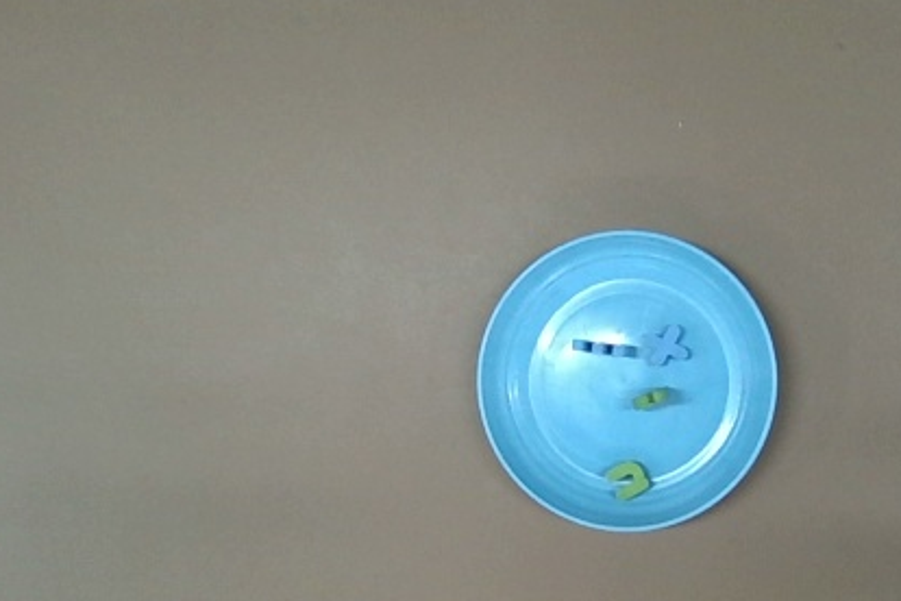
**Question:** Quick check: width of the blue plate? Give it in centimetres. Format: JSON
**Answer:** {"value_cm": 20.2}

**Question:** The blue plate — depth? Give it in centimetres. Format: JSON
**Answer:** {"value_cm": 57.7}

